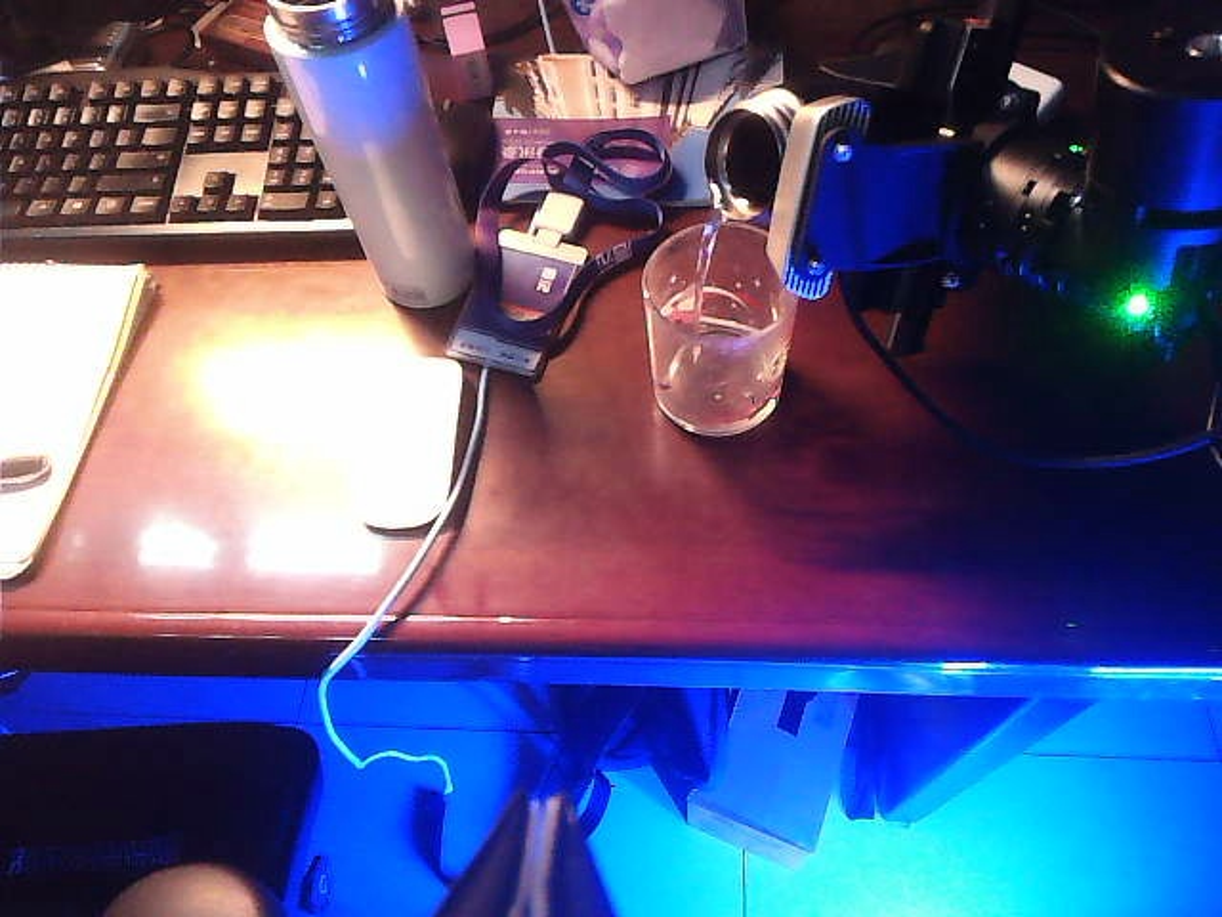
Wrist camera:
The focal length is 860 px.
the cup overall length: 0.114 meters
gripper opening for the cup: 0.075 meters
